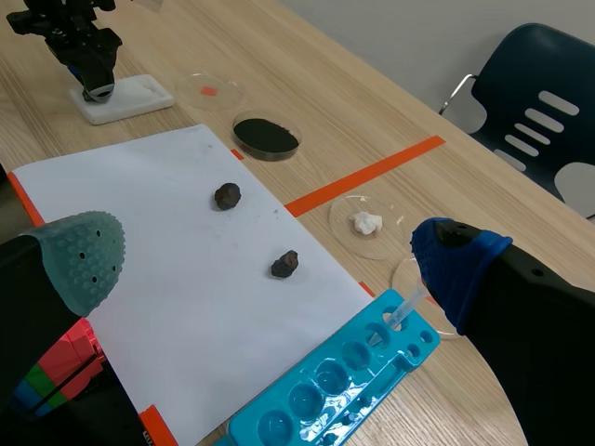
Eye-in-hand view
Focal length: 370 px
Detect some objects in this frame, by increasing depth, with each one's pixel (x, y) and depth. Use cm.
blue tube rack: [323, 400], 20.7 cm
clear plastic pipette: [396, 318], 24.2 cm
white paper sheet: [220, 290], 31.3 cm
dark brown rock: [286, 265], 32.5 cm
dark brown rock: [227, 197], 36.0 cm
clear petri dish: [406, 277], 37.2 cm
white cotton ball: [365, 223], 39.1 cm
clear petri dish: [390, 242], 39.8 cm
white rectangular block: [141, 94], 44.3 cm
petri dish with black powder: [262, 135], 46.0 cm
clear petri dish: [204, 90], 49.9 cm
black chair: [536, 89], 98.4 cm

